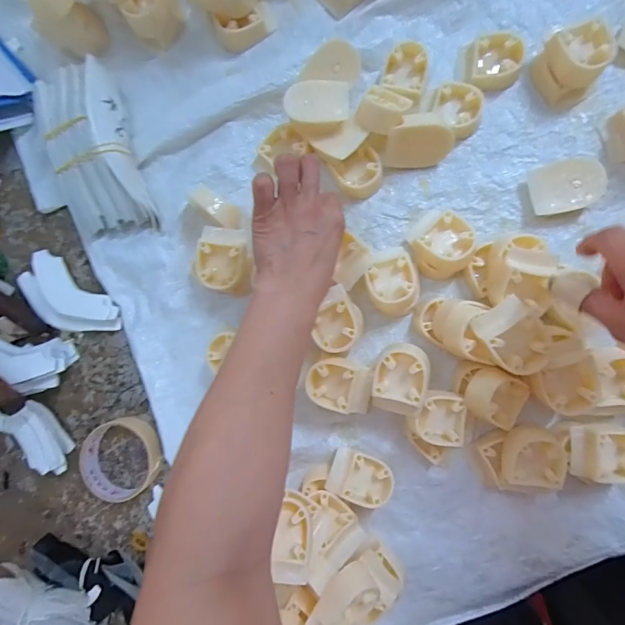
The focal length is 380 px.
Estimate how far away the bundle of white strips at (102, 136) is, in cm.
41.6
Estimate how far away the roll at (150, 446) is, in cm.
42.1
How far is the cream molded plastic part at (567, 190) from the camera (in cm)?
37.1
